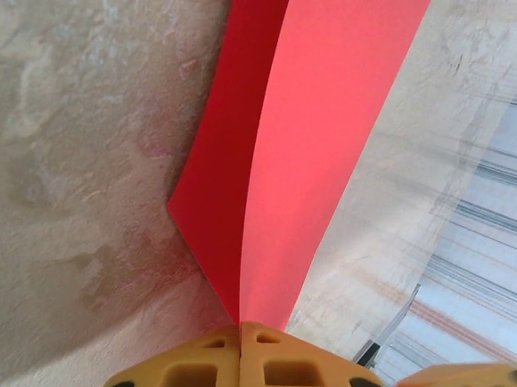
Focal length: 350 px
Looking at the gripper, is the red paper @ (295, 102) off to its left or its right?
right

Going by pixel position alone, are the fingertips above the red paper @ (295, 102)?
no

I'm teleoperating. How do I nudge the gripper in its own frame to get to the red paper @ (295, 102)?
right: 0.016 m / up: 0.057 m / forward: 0.031 m

